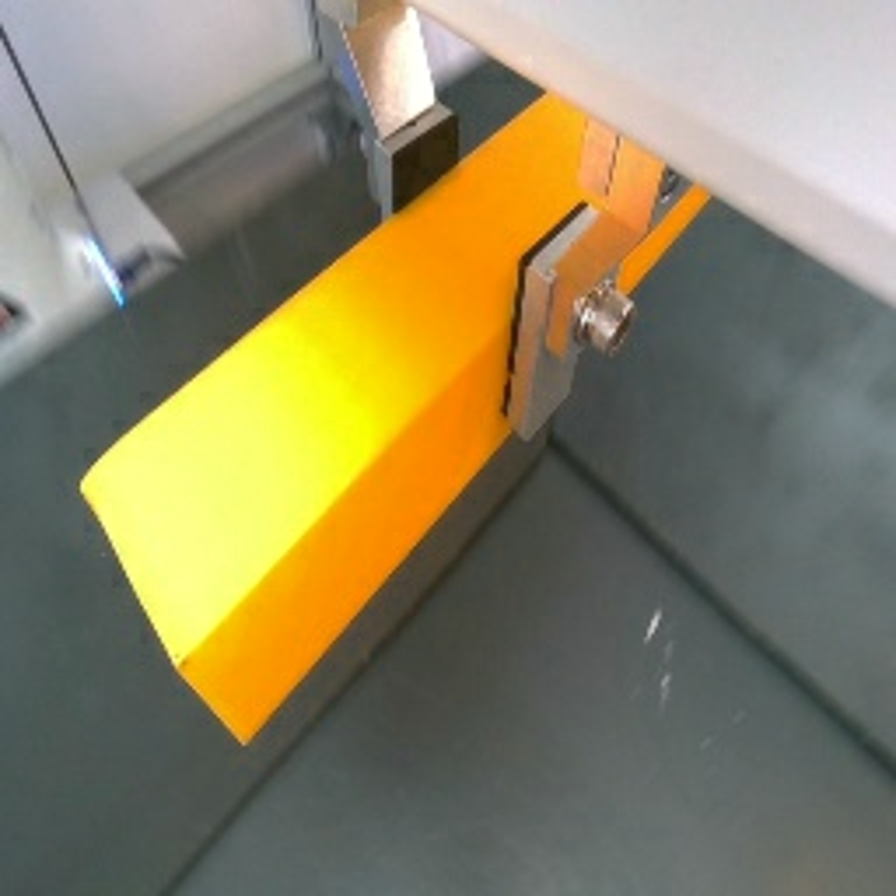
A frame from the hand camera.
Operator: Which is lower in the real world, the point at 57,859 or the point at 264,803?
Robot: point at 264,803
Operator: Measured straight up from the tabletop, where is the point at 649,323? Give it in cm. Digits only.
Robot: 7.0
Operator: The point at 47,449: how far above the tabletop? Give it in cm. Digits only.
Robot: 14.0
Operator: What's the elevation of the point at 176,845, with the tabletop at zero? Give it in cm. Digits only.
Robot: 1.5
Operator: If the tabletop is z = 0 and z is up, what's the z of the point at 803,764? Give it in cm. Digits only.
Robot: 0.0
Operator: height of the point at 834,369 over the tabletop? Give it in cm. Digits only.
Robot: 9.3
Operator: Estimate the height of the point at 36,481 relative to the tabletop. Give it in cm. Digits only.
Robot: 13.4
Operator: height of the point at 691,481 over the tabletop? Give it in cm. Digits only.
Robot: 3.2
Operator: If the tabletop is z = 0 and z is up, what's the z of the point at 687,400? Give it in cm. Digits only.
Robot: 5.5
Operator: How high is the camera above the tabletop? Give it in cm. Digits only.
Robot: 33.7
